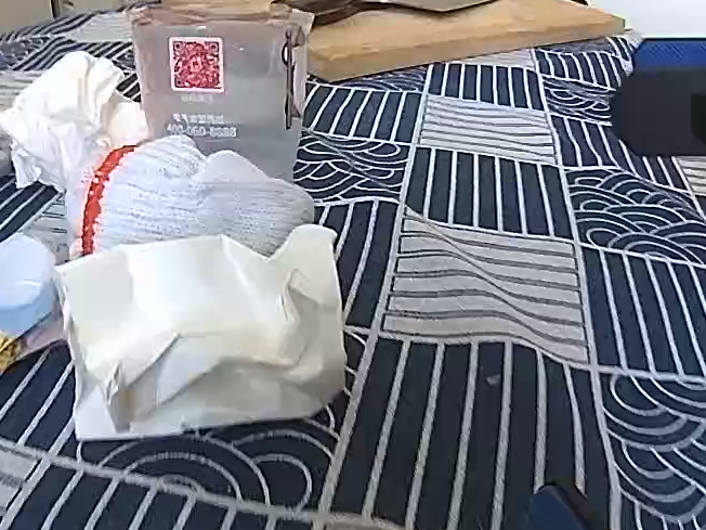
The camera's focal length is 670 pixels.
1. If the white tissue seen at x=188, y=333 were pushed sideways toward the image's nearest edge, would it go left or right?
Left.
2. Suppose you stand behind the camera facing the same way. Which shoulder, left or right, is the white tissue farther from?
Right.
